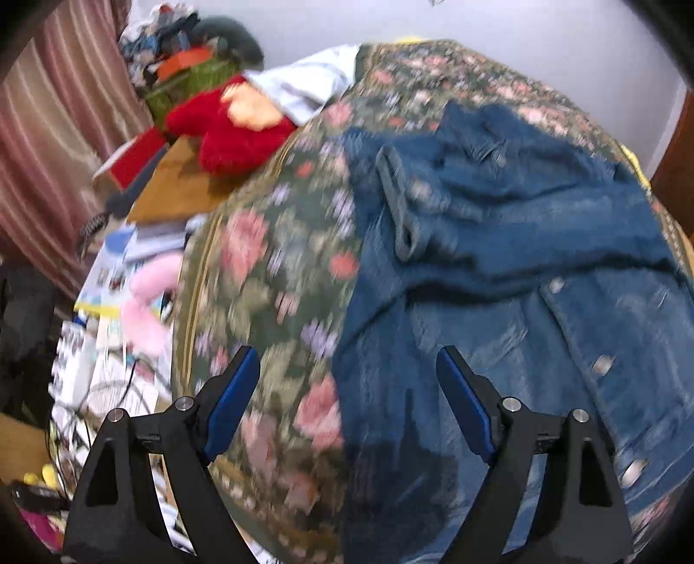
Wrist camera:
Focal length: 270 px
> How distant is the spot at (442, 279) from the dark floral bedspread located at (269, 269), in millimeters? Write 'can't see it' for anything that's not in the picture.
135
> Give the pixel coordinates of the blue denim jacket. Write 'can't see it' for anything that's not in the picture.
(499, 243)
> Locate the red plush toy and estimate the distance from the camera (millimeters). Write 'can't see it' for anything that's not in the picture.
(234, 130), 357mm
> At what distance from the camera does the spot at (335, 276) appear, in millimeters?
207
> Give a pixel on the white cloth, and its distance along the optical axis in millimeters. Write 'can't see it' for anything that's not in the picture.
(304, 83), 447mm
